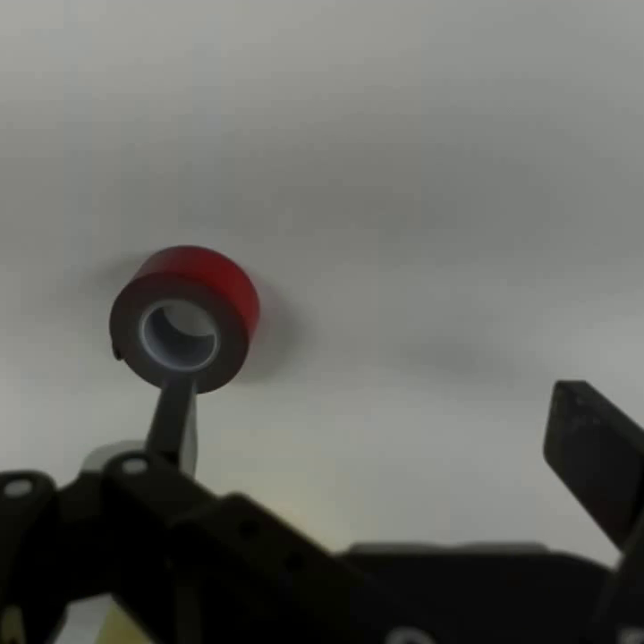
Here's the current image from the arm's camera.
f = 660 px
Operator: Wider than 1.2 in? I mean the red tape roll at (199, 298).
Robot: yes
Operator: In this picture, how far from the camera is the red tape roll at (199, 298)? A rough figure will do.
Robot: 9 in
